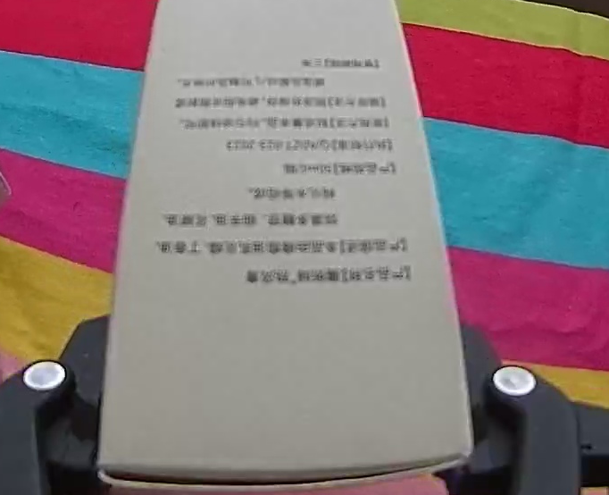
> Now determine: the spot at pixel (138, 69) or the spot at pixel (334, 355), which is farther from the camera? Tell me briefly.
The spot at pixel (138, 69), it's more distant.
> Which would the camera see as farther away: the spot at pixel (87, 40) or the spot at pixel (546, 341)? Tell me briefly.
I'd go with the spot at pixel (87, 40).
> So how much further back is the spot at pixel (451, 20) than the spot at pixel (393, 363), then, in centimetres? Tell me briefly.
Estimated 19.8 centimetres.
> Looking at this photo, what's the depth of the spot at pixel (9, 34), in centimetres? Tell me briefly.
28.7 centimetres.
